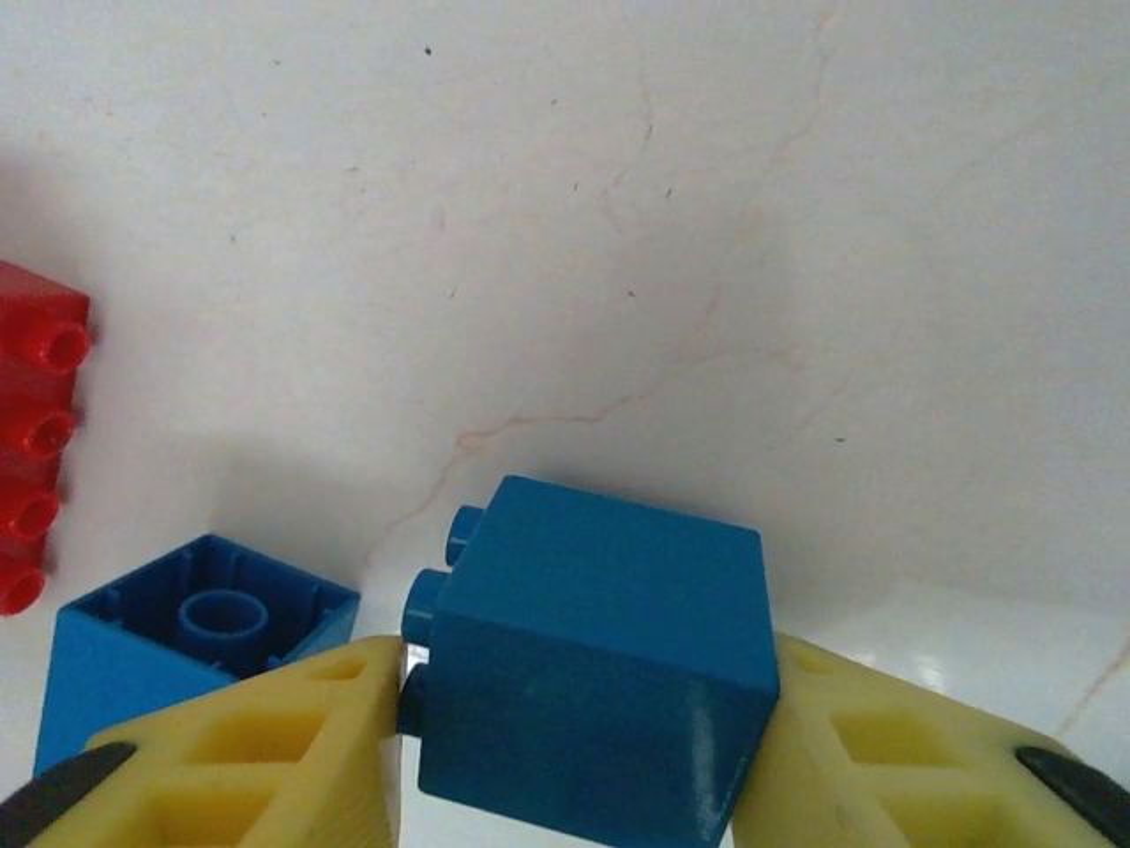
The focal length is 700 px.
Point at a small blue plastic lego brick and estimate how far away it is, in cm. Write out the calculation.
Location: (590, 698)
Edge pixels: (403, 623), (771, 708)
Apparent size = sqrt((771 - 403)**2 + (708 - 623)**2) = 378 px
True size ~ 4.4 cm
Depth = focal length * true size / apparent size = 700 * 4.4 / 378 = 8.1 cm
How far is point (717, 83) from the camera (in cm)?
9.7
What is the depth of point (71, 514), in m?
0.13
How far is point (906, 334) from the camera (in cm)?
9.8
